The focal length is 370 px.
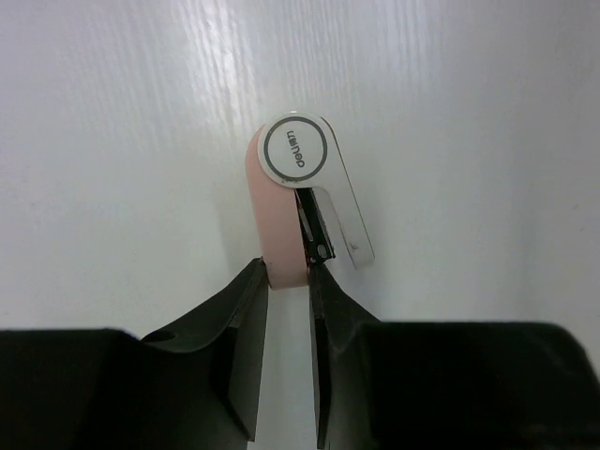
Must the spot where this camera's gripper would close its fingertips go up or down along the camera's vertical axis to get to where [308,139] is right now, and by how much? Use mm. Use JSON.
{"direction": "up", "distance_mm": 47}

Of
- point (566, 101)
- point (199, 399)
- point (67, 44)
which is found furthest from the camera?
point (566, 101)

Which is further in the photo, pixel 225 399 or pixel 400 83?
pixel 400 83

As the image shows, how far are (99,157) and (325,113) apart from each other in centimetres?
10.5

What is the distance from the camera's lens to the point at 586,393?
0.101 feet

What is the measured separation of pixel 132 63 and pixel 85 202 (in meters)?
0.067

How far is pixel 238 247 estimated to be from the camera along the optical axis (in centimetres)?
17.9

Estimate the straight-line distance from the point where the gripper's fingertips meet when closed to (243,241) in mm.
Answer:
38

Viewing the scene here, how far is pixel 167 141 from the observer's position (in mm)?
166

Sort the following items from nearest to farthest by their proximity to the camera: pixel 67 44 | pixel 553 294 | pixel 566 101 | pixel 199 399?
pixel 199 399, pixel 67 44, pixel 566 101, pixel 553 294

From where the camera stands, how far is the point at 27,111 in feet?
0.522

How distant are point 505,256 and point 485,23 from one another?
114 millimetres

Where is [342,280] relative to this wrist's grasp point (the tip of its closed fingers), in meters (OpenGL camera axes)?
(0.027, -0.010, -0.037)

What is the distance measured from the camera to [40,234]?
0.556 feet

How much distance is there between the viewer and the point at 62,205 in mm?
168

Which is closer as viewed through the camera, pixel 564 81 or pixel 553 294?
pixel 564 81

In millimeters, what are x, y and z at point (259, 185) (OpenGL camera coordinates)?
(-16, 14, -130)

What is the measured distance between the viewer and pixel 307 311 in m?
0.188

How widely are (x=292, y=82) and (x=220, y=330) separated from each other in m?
0.123

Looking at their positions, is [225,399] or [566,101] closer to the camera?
[225,399]

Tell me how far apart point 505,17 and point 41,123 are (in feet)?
0.703

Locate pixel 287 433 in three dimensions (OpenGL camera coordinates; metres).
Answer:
(-0.009, -0.115, -0.202)

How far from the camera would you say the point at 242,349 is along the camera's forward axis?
0.097m

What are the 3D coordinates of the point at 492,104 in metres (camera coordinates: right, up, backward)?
(0.091, 0.058, -0.174)

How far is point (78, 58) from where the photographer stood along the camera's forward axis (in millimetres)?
156

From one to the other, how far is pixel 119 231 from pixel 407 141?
143 mm

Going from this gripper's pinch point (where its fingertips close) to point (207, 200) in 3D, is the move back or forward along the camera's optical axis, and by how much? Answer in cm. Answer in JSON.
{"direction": "forward", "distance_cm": 2.4}
